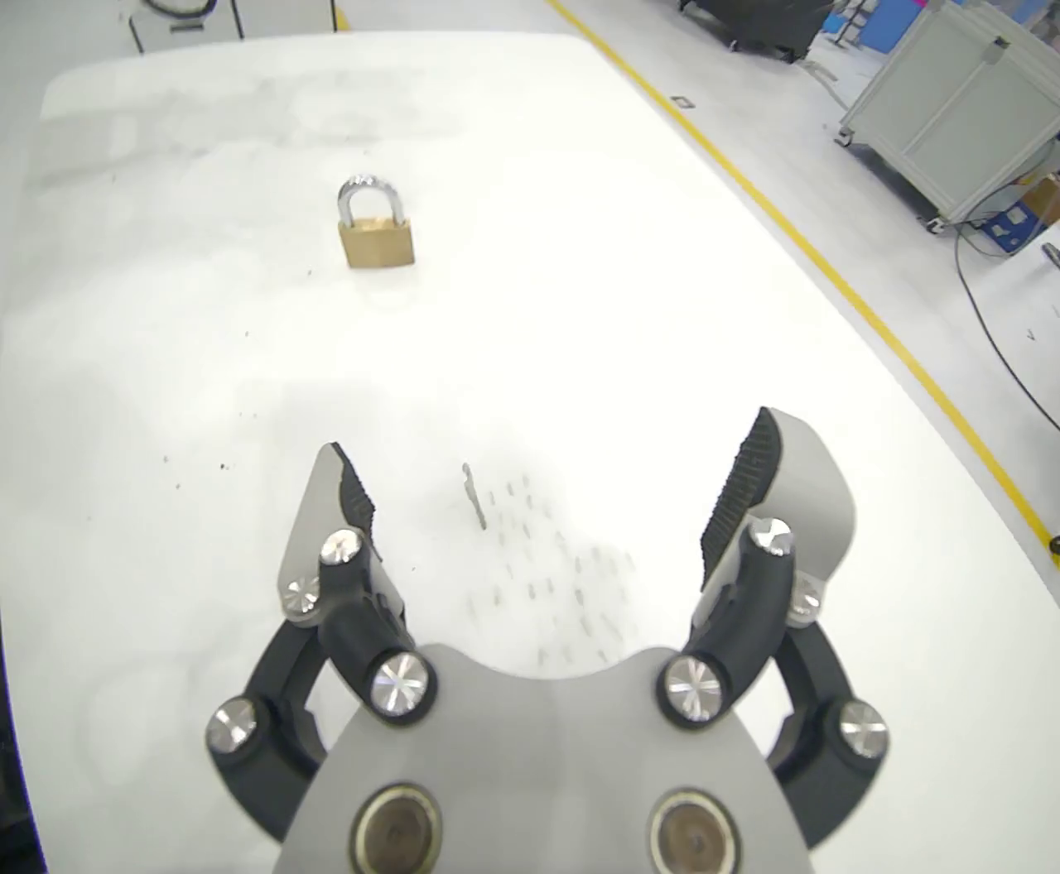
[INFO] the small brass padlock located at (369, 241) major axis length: 6.1 cm.
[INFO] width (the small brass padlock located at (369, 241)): 4.2 cm.
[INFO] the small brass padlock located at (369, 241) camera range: 25.6 cm.
